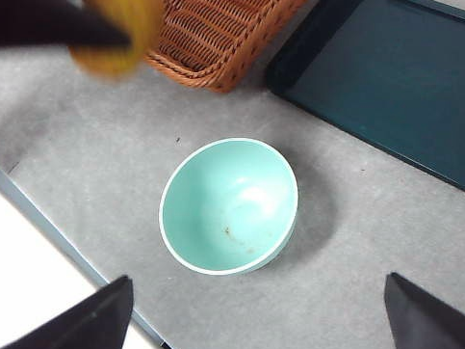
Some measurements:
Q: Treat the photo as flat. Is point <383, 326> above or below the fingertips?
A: below
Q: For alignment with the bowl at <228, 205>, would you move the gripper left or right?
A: left
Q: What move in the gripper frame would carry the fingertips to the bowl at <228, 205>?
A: left: 2.9 cm; down: 9.6 cm; forward: 27.1 cm
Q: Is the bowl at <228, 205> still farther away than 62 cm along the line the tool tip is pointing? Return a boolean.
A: false
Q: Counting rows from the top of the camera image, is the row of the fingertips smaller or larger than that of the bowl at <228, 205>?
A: larger
